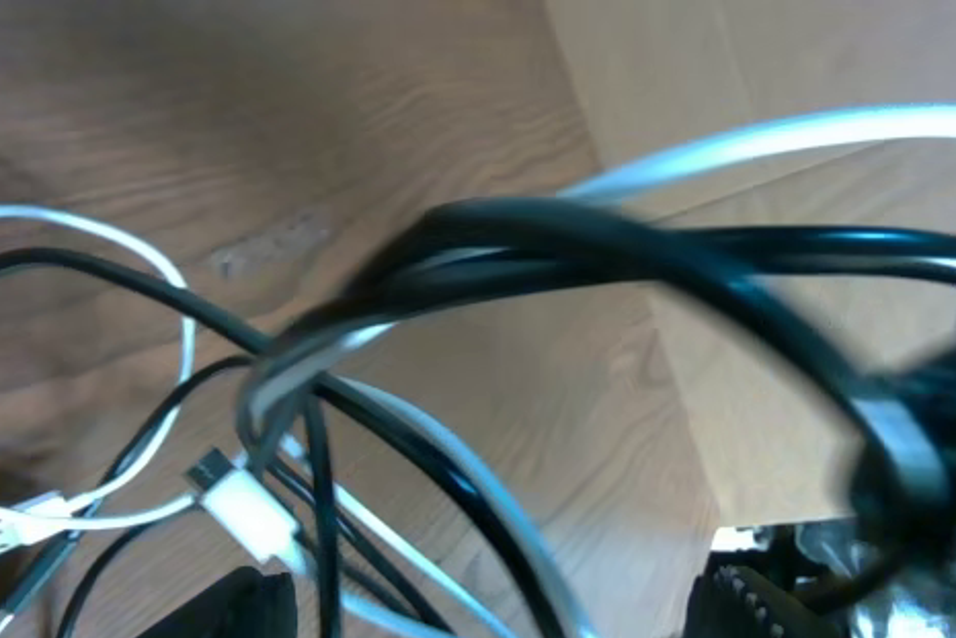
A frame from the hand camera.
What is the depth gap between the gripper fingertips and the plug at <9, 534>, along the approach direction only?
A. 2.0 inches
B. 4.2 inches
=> B. 4.2 inches
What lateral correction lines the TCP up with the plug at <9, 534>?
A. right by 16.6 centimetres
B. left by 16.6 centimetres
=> B. left by 16.6 centimetres
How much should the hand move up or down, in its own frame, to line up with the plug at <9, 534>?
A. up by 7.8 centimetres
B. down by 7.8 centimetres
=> B. down by 7.8 centimetres
